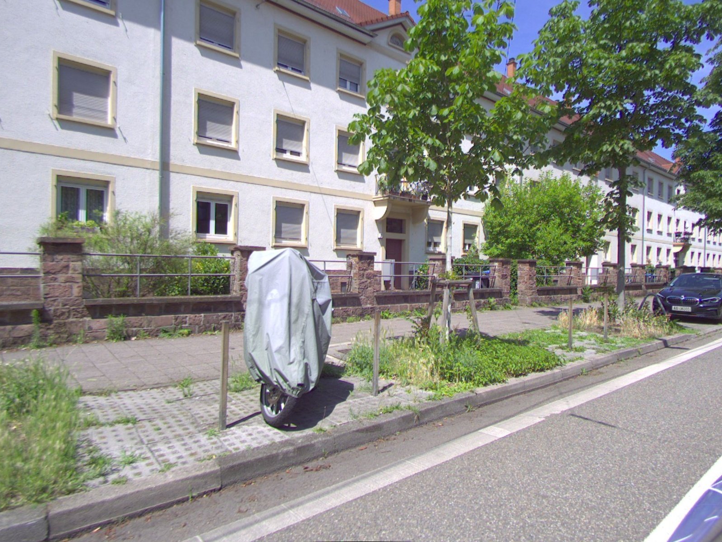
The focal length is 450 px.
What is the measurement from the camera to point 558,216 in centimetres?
2277

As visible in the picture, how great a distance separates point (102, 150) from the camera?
487 inches

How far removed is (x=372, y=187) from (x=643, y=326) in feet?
37.7

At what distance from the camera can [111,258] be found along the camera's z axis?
7.80 meters

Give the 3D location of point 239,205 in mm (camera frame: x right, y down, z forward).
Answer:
(-4040, -2104, 14980)

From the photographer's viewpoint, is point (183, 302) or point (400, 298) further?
point (400, 298)

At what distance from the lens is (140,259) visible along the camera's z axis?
8289 mm

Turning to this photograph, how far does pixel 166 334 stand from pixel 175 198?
7.15 m

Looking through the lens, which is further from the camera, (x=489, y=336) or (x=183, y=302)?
(x=489, y=336)

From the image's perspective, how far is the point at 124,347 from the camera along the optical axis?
6684mm

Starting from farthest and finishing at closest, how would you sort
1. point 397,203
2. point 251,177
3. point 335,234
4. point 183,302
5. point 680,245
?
point 680,245 → point 397,203 → point 335,234 → point 251,177 → point 183,302

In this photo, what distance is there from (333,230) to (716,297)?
40.9 feet

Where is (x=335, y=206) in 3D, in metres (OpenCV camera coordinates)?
(-0.97, -2.43, 17.49)

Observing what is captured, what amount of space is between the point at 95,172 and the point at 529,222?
18.1 meters

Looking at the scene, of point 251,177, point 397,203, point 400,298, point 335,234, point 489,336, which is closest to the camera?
point 489,336

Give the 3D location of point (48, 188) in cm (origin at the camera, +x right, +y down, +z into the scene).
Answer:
(-809, -207, 1163)

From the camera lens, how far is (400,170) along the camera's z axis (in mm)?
5761

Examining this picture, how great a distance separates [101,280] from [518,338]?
7.75m

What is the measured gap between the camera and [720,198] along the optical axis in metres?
18.9

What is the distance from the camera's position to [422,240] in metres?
20.7

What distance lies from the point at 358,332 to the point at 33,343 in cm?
525

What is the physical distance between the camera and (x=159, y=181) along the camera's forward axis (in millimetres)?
13238

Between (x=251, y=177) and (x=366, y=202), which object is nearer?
(x=251, y=177)
